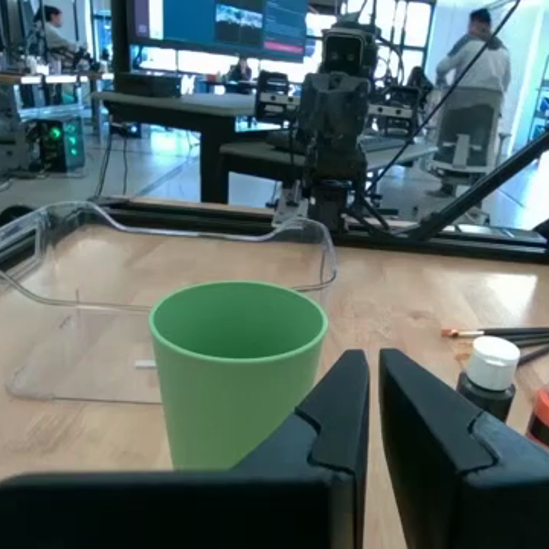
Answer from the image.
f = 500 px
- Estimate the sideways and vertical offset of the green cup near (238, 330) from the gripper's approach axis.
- Move the gripper 5.8 cm to the left and 6.5 cm down.
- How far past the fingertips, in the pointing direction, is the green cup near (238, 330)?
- 15.3 cm.
